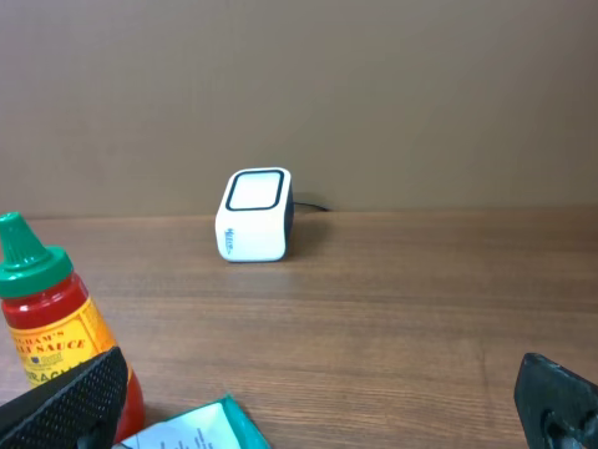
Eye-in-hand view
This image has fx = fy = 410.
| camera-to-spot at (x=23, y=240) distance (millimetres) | 239 |
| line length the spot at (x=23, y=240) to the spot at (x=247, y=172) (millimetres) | 361 |
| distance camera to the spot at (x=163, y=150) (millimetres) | 655 |
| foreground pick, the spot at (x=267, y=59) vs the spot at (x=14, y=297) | spot at (x=14, y=297) |
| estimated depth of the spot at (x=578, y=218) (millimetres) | 522 |
